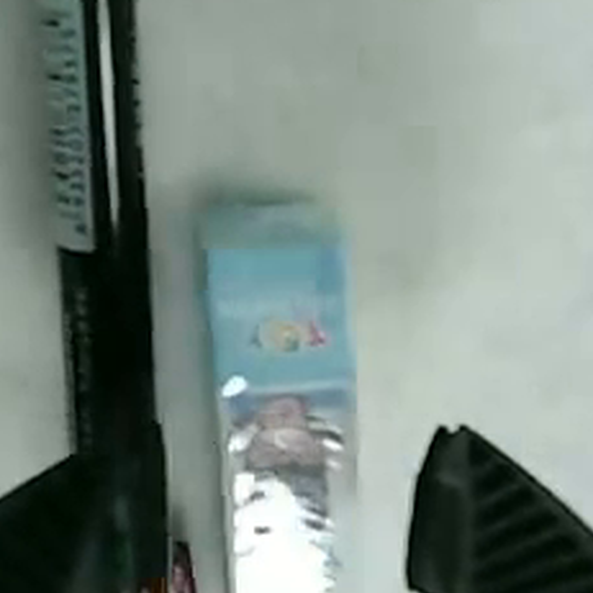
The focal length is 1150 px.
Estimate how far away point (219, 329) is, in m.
0.140
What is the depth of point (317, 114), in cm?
14.0
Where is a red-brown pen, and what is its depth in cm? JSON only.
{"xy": [80, 60], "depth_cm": 13.1}
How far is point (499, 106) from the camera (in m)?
0.140
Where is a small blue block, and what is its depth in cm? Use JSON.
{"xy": [278, 319], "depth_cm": 14.1}
